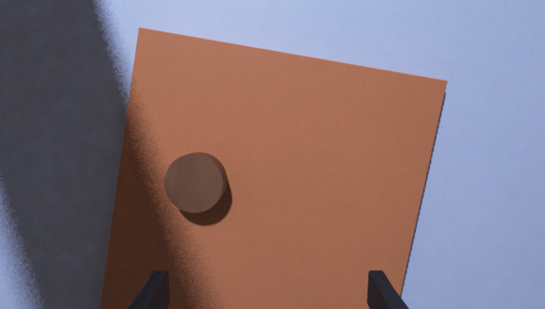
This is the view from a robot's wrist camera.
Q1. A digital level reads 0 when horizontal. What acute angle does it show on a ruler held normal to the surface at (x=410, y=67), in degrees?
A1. 90

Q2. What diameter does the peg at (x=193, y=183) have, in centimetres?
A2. 3.0

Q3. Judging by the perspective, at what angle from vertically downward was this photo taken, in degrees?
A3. 6

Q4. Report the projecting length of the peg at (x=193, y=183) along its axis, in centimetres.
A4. 1.2

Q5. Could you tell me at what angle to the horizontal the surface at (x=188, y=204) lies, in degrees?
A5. 0

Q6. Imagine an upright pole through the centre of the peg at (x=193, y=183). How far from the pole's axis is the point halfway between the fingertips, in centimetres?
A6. 5.2

